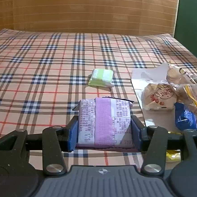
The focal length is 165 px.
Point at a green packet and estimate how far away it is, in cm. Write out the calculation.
Position in the image: (102, 77)
Opposite edges: (90, 77), (112, 78)
Apparent size = √((112 − 90)² + (78 − 77)²) = 22 px
Actual size ≈ 5.5 cm
Distance = focal length × actual size ÷ apparent size = 165 × 5.5 ÷ 22 = 41.2 cm
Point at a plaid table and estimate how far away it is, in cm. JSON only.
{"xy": [24, 62], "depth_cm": 45.7}
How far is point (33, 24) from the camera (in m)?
0.792
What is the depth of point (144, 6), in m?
0.944
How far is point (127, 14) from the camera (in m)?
0.938
